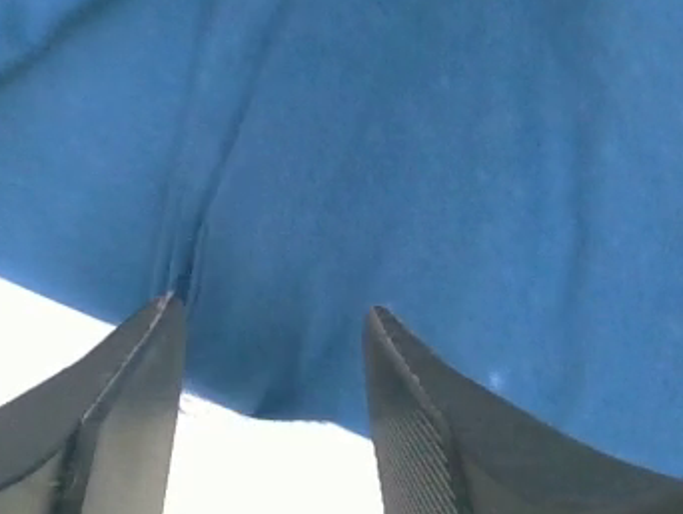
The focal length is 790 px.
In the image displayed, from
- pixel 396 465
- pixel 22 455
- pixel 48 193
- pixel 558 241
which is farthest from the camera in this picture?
pixel 558 241

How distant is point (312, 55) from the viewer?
0.173 metres

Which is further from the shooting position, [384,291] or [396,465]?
[384,291]

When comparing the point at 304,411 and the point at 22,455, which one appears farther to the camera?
the point at 304,411

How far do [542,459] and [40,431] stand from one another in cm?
5.2

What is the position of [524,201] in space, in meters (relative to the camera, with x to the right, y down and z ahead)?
(0.042, -0.013, 0.186)

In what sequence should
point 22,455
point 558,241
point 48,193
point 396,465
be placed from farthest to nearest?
point 558,241, point 48,193, point 396,465, point 22,455

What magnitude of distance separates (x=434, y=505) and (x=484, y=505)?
0.056 ft

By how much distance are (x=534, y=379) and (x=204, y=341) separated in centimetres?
7.8

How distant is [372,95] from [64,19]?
0.070 m

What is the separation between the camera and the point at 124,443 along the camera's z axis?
0.097m

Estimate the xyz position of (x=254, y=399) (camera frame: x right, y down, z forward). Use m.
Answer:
(-0.020, 0.033, 0.181)

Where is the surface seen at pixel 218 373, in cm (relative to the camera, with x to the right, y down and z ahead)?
(-2.8, 2.6, 17.8)

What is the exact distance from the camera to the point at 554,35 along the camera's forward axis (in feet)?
0.604

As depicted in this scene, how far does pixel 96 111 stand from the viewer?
16.8 centimetres

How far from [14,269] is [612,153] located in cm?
14.0

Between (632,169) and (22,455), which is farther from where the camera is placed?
(632,169)

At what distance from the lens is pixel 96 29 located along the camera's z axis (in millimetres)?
167

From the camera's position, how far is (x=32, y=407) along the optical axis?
0.299 ft

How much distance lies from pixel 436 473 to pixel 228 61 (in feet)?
0.372

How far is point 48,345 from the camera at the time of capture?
189mm

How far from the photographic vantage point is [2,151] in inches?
6.53

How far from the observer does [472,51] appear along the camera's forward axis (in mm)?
182
